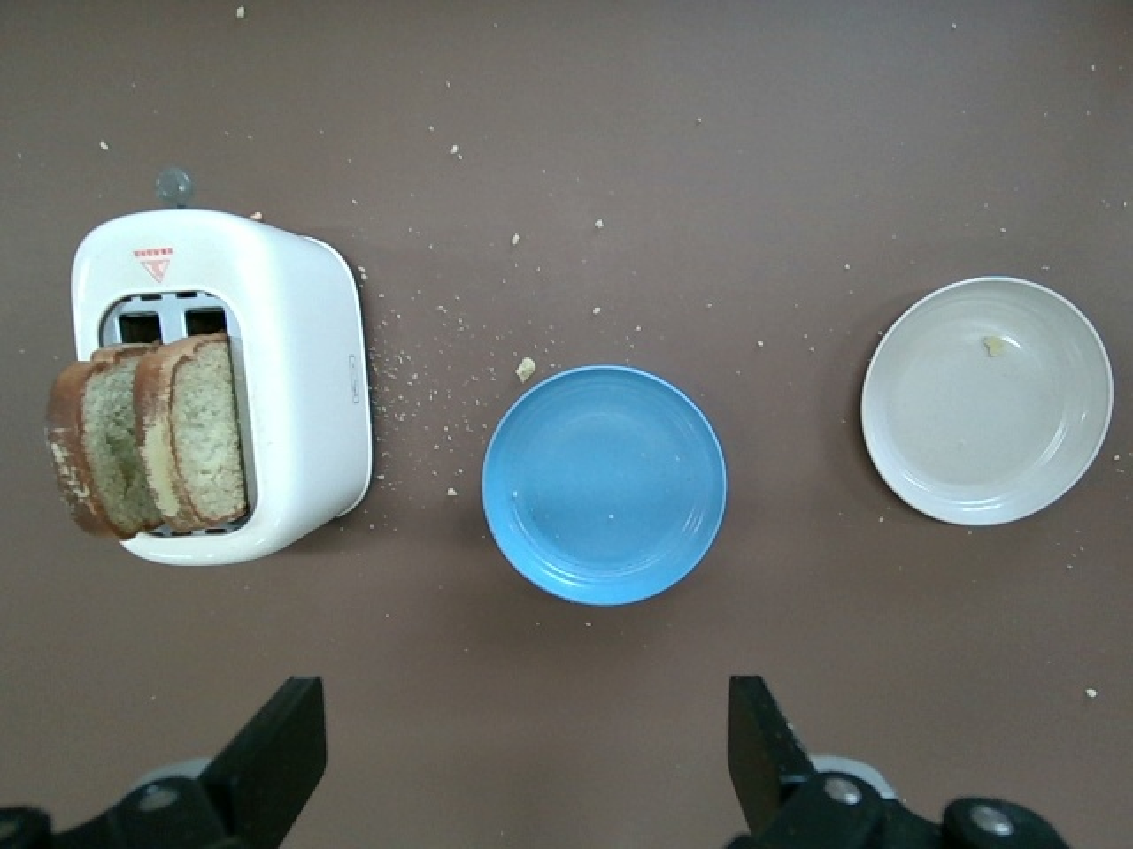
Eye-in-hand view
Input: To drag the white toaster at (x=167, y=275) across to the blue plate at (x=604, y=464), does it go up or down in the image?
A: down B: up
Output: A
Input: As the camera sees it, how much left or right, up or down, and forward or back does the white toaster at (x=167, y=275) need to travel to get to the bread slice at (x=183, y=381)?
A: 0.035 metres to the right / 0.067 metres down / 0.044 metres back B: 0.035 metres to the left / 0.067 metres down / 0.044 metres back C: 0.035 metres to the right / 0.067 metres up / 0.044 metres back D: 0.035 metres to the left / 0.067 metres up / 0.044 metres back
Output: A
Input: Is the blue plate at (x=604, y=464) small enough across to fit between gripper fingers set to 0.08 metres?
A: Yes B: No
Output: B
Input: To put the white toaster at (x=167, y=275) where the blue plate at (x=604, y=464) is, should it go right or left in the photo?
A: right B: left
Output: A
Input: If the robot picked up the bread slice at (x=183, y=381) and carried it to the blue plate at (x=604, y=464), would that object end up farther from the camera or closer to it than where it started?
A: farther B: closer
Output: A
